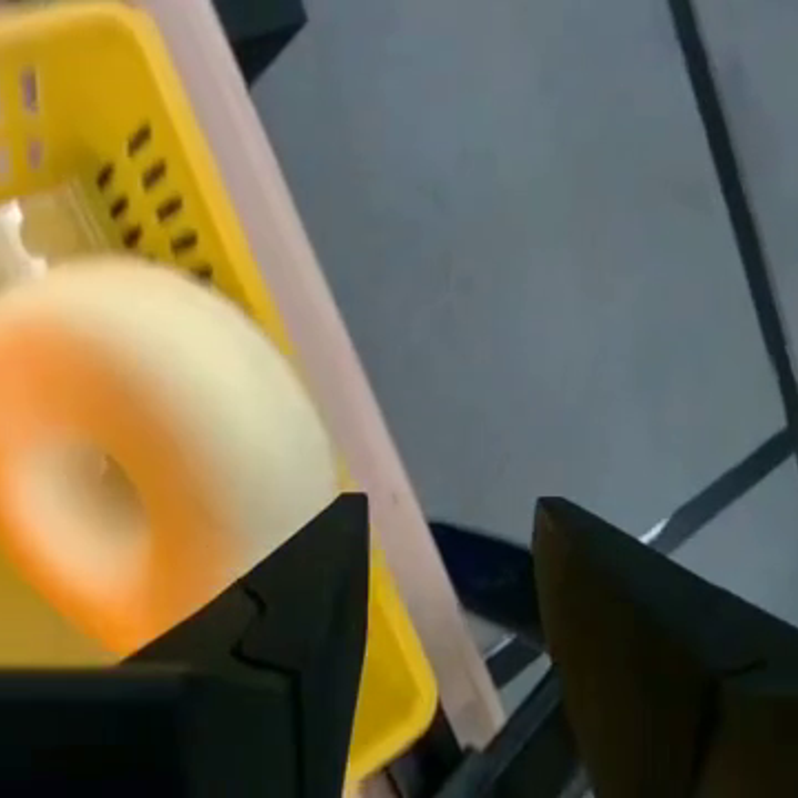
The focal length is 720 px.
For the fingertips to meet the pale orange donut, what sideways, vertical and forward/back shift is required? Report lengths in m. Answer in a sentence. Answer: In gripper coordinates, the offset from the fingertips to the pale orange donut is 0.055 m to the left, 0.004 m up and 0.018 m forward.
